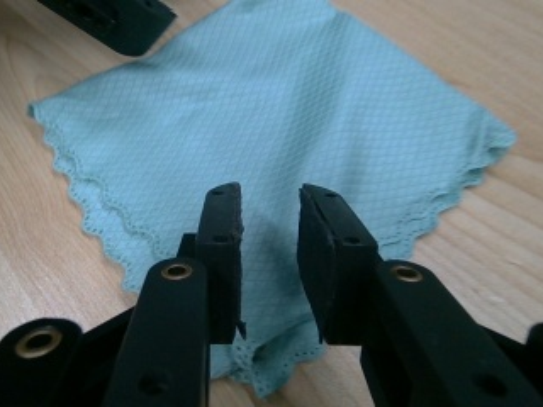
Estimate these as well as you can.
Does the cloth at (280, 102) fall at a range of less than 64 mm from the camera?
No.
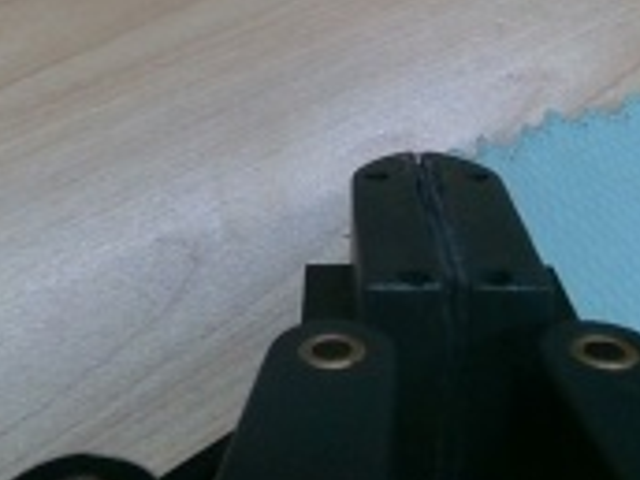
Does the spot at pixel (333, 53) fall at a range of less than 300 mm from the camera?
Yes.
